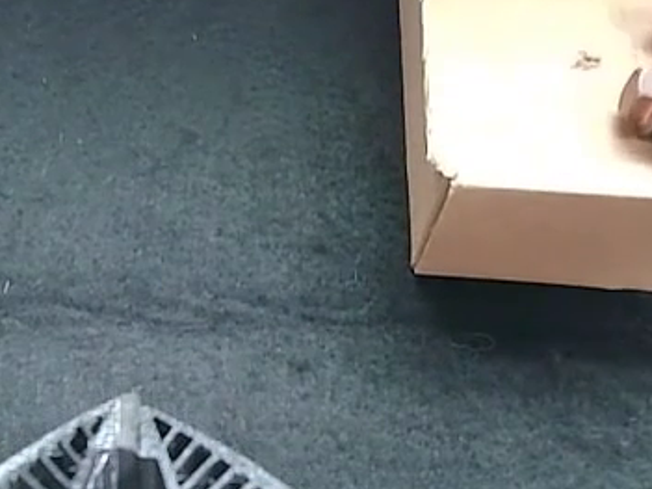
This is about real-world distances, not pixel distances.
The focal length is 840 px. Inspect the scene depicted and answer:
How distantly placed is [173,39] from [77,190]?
0.064 metres

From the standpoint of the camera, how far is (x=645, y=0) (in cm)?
29.3

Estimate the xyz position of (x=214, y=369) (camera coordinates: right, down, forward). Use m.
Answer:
(-0.026, 0.029, 0.197)

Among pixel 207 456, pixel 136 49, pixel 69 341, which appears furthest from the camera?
pixel 136 49

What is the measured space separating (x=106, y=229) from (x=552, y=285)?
11.6 cm

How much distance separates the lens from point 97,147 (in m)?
0.228

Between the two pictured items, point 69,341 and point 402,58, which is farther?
point 402,58

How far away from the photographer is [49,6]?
0.835 feet

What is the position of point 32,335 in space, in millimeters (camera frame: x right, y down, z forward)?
(-69, 21, 192)

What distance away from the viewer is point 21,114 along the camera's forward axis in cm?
22.9

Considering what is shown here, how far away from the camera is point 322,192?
23.3 cm

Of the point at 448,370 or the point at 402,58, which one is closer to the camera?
the point at 448,370

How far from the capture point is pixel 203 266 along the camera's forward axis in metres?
0.212

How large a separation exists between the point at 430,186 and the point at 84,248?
86 millimetres

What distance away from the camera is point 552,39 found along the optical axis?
27.5 centimetres

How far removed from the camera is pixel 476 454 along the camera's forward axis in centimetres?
19.8

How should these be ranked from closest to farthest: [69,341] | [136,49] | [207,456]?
1. [207,456]
2. [69,341]
3. [136,49]

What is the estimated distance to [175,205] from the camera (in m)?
0.222

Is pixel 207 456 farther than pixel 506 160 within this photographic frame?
No

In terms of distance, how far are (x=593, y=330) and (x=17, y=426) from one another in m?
0.143

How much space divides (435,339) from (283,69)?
0.096 meters

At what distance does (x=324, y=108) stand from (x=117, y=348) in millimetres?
98

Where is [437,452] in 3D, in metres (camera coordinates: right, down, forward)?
(0.025, 0.047, 0.196)
